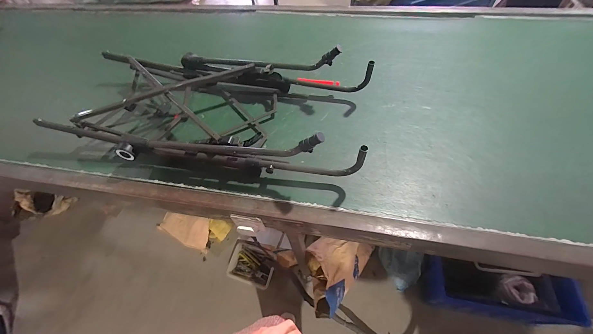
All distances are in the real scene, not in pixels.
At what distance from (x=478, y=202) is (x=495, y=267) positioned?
640 millimetres

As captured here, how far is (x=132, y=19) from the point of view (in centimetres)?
133.0

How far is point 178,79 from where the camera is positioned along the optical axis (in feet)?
3.217

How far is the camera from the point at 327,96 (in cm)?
89.2

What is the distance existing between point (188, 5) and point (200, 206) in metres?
1.305

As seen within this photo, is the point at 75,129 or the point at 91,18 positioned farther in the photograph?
the point at 91,18

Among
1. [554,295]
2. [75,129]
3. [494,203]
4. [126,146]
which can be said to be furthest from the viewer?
[554,295]

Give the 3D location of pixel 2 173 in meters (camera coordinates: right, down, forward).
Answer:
(-0.929, 0.020, 0.796)

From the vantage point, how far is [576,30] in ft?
3.234

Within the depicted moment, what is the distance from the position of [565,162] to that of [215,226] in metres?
1.393

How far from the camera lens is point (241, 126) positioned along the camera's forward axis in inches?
33.18

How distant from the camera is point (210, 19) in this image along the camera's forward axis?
4.138 feet

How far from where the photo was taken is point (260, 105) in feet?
2.942

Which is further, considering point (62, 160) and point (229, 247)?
point (229, 247)

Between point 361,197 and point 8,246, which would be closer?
point 361,197

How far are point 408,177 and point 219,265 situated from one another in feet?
3.686

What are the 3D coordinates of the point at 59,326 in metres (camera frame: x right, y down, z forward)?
(-1.175, 0.788, 1.250)

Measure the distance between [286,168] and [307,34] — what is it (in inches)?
27.88

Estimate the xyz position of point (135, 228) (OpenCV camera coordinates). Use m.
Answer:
(-0.958, 0.369, 1.505)

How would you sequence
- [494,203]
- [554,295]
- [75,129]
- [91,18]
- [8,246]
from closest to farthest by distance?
1. [494,203]
2. [75,129]
3. [554,295]
4. [91,18]
5. [8,246]

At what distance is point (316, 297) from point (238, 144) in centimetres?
69.3

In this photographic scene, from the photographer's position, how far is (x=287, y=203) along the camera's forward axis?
67.8 cm

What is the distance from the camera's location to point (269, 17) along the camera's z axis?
1.177 meters
